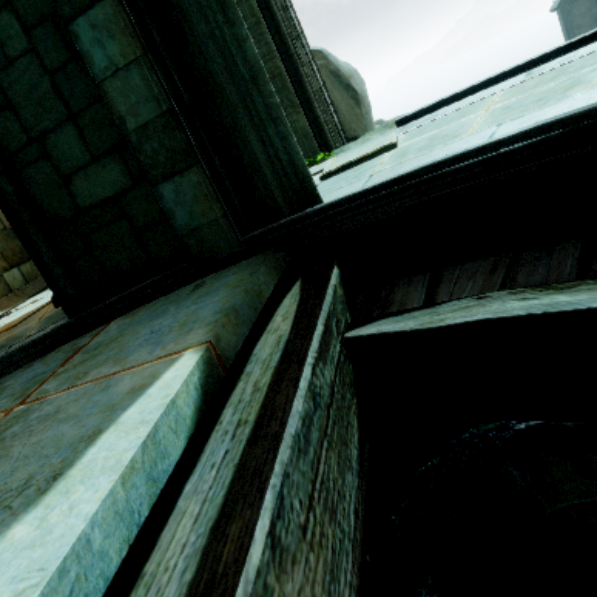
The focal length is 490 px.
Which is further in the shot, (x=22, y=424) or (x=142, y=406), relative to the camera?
(x=22, y=424)

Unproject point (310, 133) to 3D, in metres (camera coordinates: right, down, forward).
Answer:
(0.13, -2.48, 7.51)

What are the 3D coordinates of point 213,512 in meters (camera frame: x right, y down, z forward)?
(-0.26, 0.63, 1.43)

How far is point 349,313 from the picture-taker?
2.97 m

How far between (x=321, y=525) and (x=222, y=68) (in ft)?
9.76

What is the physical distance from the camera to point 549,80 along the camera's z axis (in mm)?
4433

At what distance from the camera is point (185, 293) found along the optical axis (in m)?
3.44

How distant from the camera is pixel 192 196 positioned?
3.48 meters

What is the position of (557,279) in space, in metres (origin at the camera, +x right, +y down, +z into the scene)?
(1.19, -0.09, 2.51)

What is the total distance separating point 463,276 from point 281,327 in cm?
113

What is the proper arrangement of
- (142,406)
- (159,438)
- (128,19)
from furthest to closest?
1. (128,19)
2. (142,406)
3. (159,438)

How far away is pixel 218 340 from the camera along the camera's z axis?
92.7 inches

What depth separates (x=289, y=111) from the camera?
739cm

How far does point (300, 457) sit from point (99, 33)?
9.93 ft

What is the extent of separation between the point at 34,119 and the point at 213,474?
3.19 meters

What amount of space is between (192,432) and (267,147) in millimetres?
2311

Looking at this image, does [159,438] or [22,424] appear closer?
[159,438]

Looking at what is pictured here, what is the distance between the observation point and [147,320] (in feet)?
10.6

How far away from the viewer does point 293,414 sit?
177cm

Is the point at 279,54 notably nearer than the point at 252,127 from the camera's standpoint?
No

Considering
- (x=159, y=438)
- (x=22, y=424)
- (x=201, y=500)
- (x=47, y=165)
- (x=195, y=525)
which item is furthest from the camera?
(x=47, y=165)

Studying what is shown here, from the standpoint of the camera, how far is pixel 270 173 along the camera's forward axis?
11.9 ft

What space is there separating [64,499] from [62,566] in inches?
12.7
